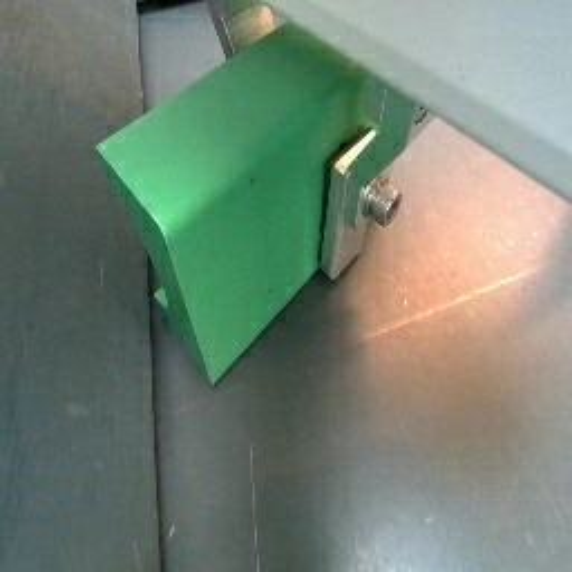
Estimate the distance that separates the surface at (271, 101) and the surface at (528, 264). About 4.6 inches
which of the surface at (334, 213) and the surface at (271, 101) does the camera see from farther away The surface at (334, 213)
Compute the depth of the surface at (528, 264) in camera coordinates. About 5.6 inches
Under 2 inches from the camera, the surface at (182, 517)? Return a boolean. False
